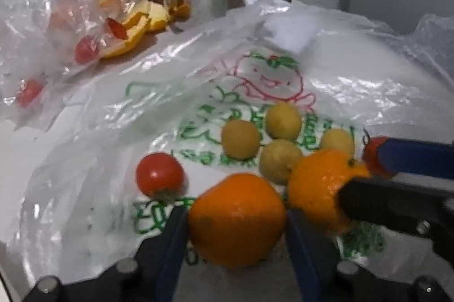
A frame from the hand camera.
Determine whether the round orange mandarin located at (x=237, y=219) is wider than 30 millimeters. Answer yes or no.
yes
